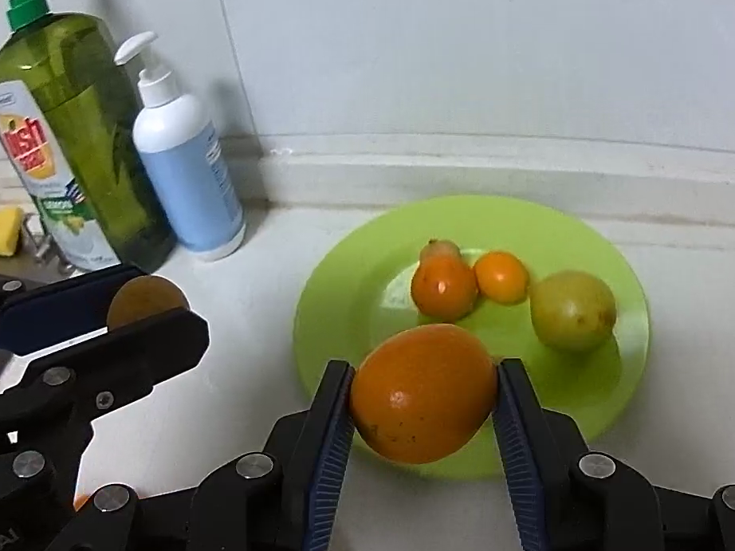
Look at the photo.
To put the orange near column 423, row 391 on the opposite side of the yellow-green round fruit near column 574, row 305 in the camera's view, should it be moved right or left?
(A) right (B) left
A
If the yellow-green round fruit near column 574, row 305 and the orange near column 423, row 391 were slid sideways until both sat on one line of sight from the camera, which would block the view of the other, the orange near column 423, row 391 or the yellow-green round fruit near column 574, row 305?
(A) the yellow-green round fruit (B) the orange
B
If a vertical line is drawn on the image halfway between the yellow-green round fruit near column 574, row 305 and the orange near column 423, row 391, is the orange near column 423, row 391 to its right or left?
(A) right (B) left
B
